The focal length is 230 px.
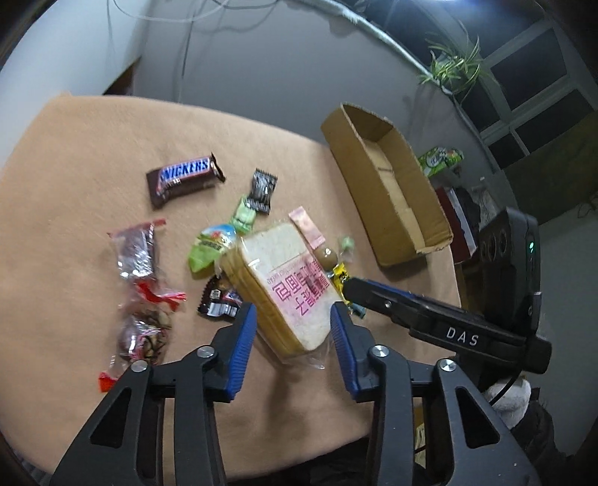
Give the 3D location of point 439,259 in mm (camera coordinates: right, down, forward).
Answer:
(298, 23, 407)

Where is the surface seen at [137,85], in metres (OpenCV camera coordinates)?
(-0.497, -0.517, 0.456)

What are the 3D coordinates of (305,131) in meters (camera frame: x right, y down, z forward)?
(0.039, -0.417, 0.747)

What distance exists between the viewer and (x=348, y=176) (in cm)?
31.5

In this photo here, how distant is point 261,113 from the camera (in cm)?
66.0

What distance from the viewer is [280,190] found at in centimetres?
26.2

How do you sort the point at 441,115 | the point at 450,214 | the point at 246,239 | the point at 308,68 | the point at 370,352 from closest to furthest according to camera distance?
the point at 370,352 < the point at 246,239 < the point at 308,68 < the point at 441,115 < the point at 450,214

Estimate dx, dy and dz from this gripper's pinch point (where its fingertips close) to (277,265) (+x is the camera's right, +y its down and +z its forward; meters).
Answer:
(-0.013, -0.022, 0.047)

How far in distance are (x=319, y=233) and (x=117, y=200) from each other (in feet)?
0.720

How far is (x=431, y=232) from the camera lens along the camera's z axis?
0.365 m

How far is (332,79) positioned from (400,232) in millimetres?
560

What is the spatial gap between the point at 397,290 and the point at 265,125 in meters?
0.270

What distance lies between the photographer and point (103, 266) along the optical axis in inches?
5.65

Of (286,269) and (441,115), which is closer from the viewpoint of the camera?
(286,269)

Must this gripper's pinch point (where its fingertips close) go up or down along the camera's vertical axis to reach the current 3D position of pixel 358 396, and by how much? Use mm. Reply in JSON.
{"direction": "down", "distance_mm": 17}

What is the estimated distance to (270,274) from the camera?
168 millimetres

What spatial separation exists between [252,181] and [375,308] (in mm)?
179

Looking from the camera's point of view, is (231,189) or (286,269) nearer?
(286,269)

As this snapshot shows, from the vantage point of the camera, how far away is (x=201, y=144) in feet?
0.746

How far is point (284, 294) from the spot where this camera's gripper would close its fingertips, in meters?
0.037

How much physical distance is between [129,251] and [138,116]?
0.183 meters

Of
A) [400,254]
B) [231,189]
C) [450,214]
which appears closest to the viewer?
[231,189]

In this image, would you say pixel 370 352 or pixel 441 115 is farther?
pixel 441 115

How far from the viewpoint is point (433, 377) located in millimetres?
64

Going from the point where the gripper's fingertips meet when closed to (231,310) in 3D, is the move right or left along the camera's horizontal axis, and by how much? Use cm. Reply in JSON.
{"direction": "left", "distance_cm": 5.0}

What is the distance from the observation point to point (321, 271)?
0.688 ft

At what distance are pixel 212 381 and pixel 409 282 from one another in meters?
0.339
